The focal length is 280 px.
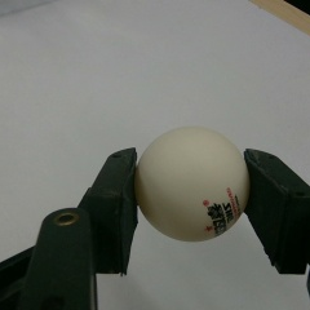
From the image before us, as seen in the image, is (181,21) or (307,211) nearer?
(307,211)

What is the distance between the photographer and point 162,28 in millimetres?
312

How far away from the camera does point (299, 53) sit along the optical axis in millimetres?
312

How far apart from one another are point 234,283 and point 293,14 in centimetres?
39.8

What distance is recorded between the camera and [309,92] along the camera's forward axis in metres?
0.276

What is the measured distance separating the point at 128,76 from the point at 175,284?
0.182 metres

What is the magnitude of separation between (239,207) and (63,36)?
270 millimetres

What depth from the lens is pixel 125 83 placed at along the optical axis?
25.7 cm

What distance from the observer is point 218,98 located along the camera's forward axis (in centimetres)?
25.8

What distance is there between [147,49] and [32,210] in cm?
19.1

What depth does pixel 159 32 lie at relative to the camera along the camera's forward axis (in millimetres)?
307

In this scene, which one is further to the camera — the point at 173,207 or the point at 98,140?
the point at 98,140

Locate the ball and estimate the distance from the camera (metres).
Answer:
(191,182), 0.080 metres

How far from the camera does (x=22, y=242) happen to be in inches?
6.77

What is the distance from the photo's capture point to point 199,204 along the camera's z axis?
7.9cm

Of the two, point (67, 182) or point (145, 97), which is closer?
point (67, 182)

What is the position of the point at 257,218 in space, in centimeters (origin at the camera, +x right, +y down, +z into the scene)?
(3.2, 2.0, 8.5)

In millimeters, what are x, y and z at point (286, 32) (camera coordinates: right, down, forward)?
(160, -149, 333)
